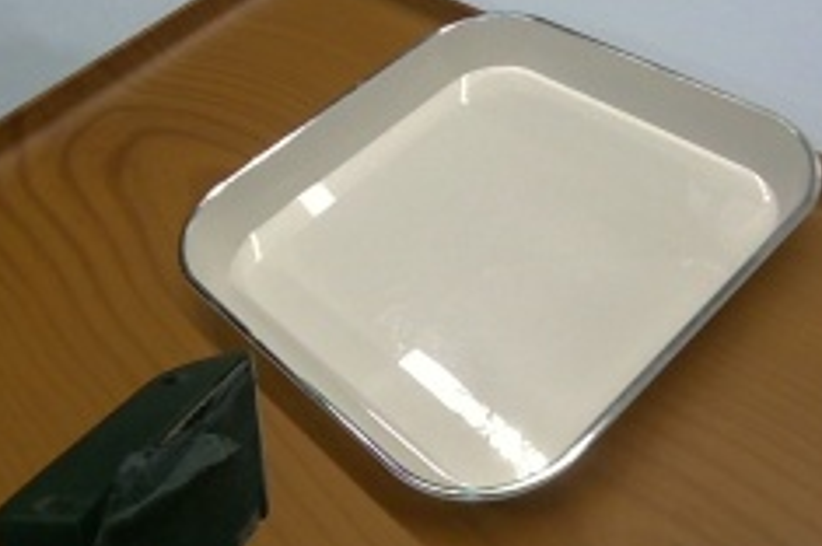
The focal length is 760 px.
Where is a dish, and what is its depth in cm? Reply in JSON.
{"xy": [477, 250], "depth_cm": 23.5}
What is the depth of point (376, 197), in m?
0.256
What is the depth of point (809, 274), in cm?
20.9
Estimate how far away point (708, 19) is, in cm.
28.8
